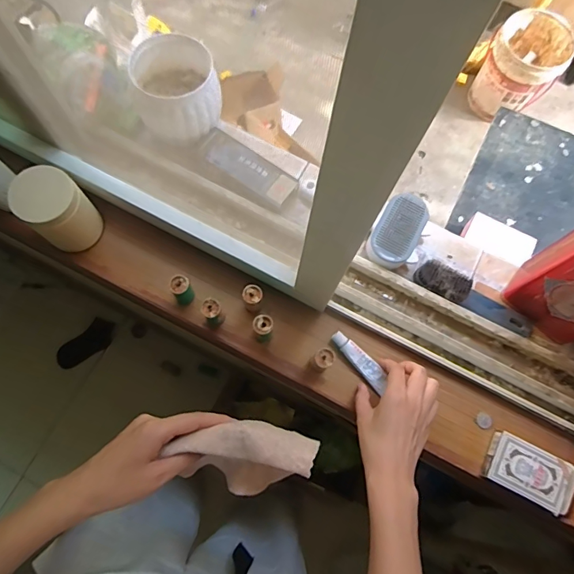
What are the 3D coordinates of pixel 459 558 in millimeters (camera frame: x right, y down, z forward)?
(458, 722, 1137)

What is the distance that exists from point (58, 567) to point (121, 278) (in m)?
0.34

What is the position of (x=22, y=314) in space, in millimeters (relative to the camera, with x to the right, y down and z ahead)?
(-934, 99, 1508)

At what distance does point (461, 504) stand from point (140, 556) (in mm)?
790

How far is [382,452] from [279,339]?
7.38 inches

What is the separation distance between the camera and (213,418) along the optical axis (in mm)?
408

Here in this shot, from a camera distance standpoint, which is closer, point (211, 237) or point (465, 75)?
point (211, 237)

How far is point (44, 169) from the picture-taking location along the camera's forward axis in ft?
1.56

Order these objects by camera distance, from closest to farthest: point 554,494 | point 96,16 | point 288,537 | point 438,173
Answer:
point 554,494 < point 288,537 < point 96,16 < point 438,173

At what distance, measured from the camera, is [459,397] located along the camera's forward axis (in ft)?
1.79

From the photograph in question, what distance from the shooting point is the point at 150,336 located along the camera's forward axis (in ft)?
4.53

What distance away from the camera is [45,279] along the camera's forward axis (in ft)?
4.88

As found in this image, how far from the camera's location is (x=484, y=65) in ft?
6.82

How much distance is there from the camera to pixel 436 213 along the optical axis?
201.7 cm

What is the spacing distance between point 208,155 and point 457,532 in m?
1.03

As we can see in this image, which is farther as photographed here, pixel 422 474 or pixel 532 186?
pixel 532 186

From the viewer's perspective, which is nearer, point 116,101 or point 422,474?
point 116,101

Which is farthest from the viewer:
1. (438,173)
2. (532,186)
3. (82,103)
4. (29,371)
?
(438,173)

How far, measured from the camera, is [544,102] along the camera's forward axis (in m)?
2.30

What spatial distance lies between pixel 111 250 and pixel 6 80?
0.21 m

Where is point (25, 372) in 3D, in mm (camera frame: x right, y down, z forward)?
(-949, 311, 1552)

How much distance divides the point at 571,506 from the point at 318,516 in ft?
2.29

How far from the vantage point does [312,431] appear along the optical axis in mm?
1147
